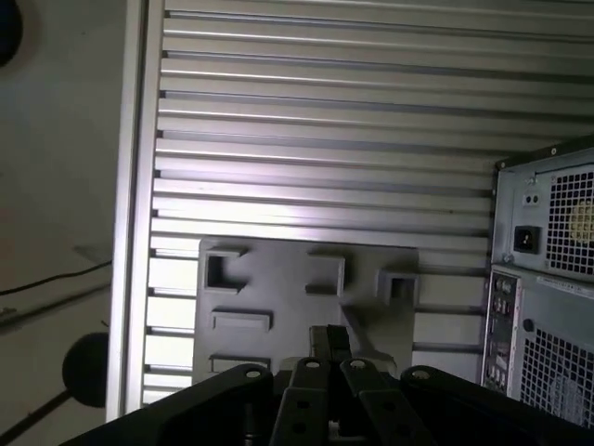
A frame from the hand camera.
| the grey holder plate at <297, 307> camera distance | 0.361 m |
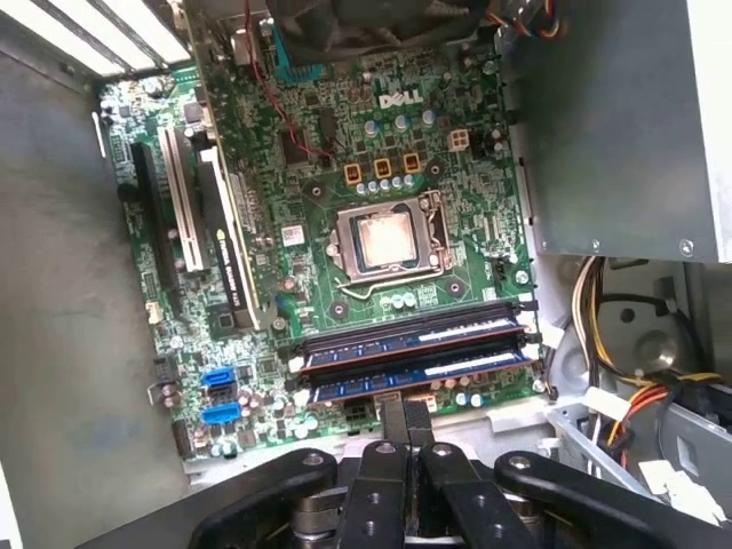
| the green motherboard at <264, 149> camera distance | 0.279 m |
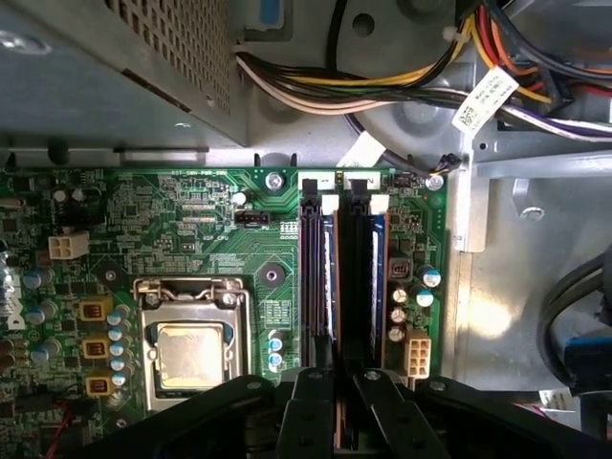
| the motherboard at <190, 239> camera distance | 0.172 m |
